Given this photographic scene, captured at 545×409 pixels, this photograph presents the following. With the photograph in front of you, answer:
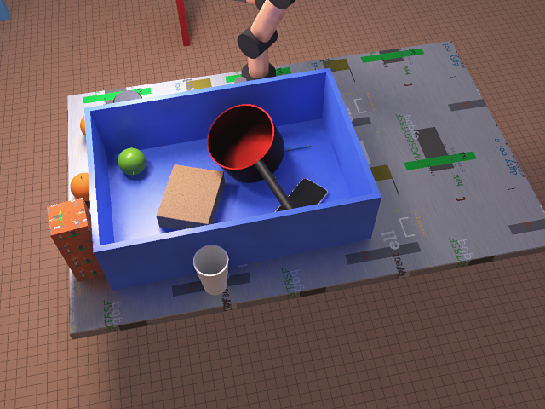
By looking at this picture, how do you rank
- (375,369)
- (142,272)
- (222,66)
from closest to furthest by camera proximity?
(142,272)
(375,369)
(222,66)

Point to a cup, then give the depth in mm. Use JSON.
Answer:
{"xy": [212, 264], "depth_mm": 1310}

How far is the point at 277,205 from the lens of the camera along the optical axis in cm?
144.8

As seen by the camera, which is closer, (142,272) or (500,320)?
(142,272)

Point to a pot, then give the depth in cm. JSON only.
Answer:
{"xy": [246, 145], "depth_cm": 150.9}

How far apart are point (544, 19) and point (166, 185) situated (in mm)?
2153

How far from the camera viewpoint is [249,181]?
146.8 centimetres

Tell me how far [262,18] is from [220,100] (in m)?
0.23

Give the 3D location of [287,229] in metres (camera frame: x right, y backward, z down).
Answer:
(0.032, -1.280, 0.054)

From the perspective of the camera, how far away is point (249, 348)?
1.89 metres

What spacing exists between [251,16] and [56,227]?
1884 millimetres

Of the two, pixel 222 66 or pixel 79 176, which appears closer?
pixel 79 176

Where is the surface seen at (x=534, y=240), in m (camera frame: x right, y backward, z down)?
(0.611, -1.392, 0.084)

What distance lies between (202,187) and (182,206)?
7.0cm

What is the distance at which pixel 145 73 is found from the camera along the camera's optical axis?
8.472 ft

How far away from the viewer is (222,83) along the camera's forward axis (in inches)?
66.43

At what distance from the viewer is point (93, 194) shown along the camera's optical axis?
49.80 inches

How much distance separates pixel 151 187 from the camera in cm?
148.1

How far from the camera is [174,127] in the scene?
4.948 ft
